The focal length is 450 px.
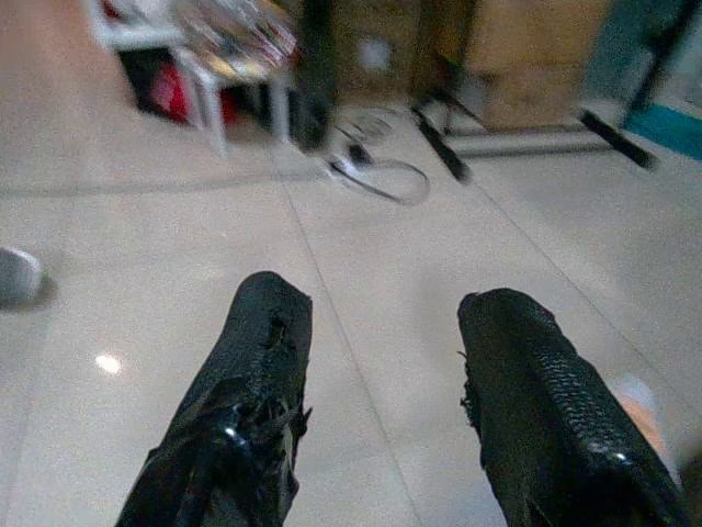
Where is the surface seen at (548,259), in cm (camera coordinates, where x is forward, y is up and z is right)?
(103.0, 0.1, 45.1)

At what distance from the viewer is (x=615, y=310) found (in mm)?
927

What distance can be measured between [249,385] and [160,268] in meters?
0.992

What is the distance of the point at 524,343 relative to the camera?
73mm

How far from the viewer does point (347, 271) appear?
3.210 feet

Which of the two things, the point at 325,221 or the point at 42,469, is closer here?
the point at 42,469

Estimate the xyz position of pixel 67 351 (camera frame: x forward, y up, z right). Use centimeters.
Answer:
(82.2, -17.0, -53.0)

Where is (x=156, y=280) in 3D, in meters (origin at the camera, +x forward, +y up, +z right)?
(0.943, -0.043, -0.418)

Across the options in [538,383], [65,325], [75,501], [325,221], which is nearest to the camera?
[538,383]

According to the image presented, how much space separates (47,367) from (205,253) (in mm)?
365

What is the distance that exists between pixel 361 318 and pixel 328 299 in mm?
84

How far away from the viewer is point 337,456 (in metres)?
0.700

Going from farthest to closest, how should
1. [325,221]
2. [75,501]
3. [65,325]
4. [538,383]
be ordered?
[325,221]
[65,325]
[75,501]
[538,383]

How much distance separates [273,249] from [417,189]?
44.0 cm

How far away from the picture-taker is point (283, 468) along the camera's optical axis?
0.065 m

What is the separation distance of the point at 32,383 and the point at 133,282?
251 millimetres

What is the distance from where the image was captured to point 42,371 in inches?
31.33

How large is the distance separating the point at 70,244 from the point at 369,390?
760 mm

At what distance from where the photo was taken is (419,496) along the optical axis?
66.1 centimetres

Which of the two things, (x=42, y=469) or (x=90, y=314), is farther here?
(x=90, y=314)

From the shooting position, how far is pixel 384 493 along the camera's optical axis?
66.2 cm

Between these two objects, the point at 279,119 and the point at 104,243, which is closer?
the point at 104,243

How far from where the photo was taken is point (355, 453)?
0.704 metres
